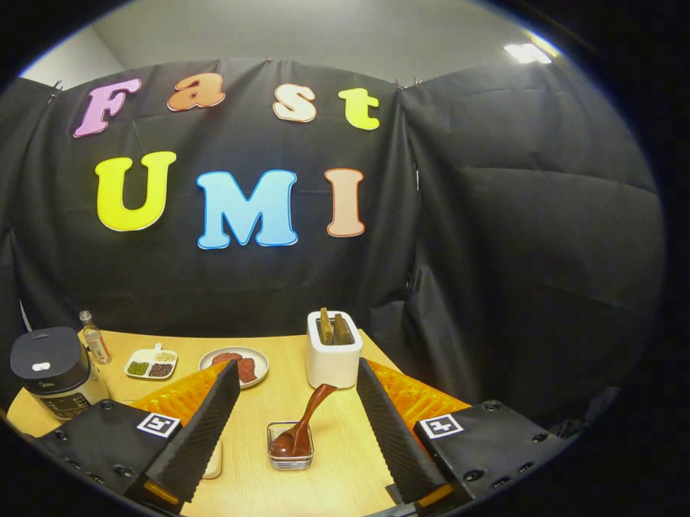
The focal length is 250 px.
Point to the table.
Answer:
[345, 469]

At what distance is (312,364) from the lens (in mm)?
533

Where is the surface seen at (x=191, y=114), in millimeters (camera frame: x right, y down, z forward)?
(-551, -648, 648)

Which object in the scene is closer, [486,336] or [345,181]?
[486,336]

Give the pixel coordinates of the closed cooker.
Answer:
(53, 371)

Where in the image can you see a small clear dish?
[290,447]

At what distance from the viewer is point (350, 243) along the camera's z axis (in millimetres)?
1031

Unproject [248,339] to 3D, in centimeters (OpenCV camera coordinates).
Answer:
(-32.5, 32.0, 75.7)

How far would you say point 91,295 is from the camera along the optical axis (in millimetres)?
545

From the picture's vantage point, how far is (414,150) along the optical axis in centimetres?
111.1

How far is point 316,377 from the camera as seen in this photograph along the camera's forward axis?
53.0 cm

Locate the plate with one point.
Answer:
(261, 366)

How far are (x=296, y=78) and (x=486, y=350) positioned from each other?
150.9 centimetres

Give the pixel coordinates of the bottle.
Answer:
(94, 337)

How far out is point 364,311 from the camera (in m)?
1.10

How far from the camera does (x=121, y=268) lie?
0.61m

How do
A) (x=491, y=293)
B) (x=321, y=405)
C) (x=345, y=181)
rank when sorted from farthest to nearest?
1. (x=345, y=181)
2. (x=491, y=293)
3. (x=321, y=405)

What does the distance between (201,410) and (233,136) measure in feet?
3.18

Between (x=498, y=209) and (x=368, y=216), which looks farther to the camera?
(x=368, y=216)

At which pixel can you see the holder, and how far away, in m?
(333,358), 0.519 m

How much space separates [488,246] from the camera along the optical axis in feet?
2.66

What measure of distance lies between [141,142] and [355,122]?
919 mm

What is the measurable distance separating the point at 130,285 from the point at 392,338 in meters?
1.15
